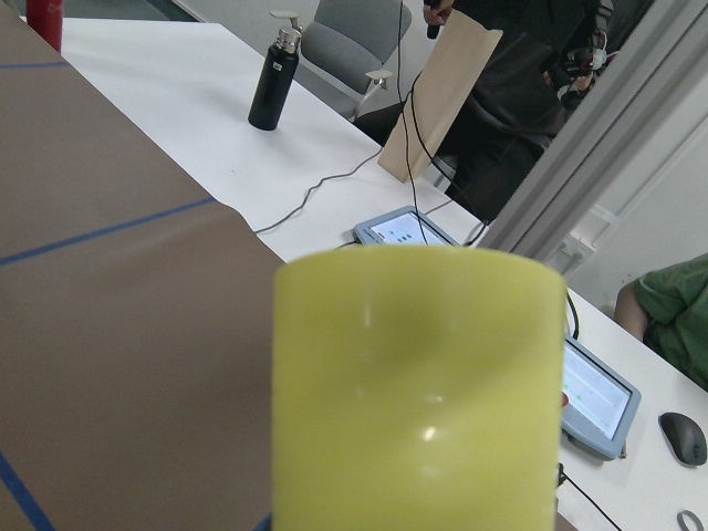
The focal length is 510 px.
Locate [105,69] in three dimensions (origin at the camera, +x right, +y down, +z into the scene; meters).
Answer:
(-0.555, -0.433, 1.134)

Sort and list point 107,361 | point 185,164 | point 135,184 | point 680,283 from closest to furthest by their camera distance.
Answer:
point 107,361 < point 135,184 < point 185,164 < point 680,283

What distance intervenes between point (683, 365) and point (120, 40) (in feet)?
5.22

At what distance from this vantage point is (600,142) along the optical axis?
0.43 meters

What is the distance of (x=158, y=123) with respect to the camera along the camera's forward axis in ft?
3.48

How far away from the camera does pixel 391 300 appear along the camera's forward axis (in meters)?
0.11

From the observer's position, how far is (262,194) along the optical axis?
40.15 inches

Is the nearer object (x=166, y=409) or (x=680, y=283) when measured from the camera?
(x=166, y=409)

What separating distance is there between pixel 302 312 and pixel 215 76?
1.33 m

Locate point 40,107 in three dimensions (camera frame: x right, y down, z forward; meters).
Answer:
(-0.480, -0.238, 0.777)

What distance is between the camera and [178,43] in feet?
4.50

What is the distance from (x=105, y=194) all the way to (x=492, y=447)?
2.301 feet

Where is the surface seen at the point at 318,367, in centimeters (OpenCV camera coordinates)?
(-0.9, 2.4, 11.9)

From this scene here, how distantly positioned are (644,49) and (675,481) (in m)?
0.79

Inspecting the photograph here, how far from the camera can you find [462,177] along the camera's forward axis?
1473mm

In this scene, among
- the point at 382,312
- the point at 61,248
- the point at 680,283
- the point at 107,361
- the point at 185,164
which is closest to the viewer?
the point at 382,312

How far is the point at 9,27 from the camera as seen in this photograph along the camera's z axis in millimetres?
908

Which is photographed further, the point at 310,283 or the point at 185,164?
the point at 185,164

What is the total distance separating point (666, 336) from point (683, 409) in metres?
0.29

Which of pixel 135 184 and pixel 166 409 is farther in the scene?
pixel 135 184

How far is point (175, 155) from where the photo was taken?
3.285 feet

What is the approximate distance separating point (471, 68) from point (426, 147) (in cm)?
20.4

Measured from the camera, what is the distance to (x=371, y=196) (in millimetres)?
1178
